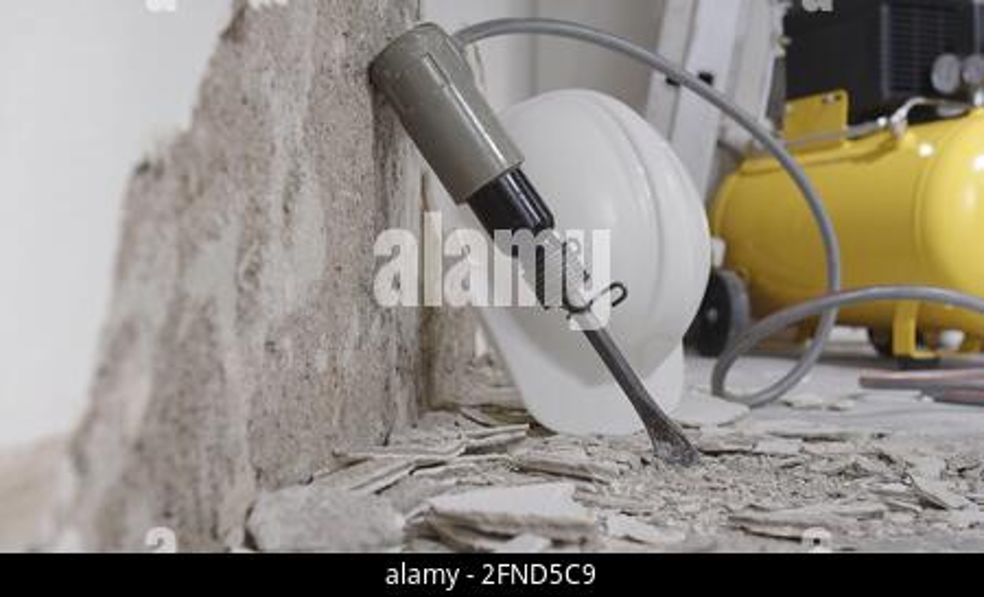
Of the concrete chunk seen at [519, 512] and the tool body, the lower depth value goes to the concrete chunk.
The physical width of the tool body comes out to 1.8 in.
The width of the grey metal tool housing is 2.3 in.
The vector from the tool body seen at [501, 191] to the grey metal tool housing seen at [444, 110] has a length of 2.8 in.
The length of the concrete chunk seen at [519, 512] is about 3.8 in.
